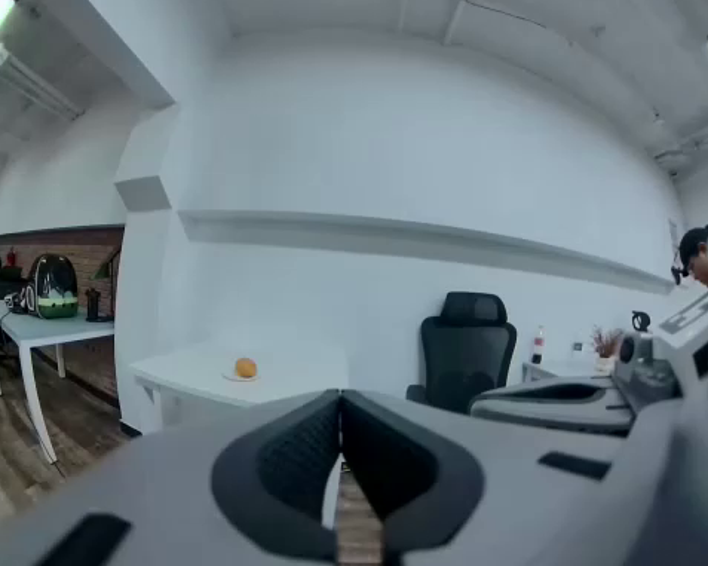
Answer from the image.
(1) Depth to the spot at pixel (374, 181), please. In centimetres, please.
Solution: 105.9 centimetres.
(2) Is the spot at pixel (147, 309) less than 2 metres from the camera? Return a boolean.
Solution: True
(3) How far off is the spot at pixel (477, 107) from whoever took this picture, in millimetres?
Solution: 1112 millimetres.
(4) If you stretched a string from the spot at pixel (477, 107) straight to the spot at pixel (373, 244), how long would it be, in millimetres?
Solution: 1140 millimetres.
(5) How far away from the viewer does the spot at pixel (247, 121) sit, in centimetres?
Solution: 104.4 centimetres.
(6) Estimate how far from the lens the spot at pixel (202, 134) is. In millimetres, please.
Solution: 1028 millimetres.
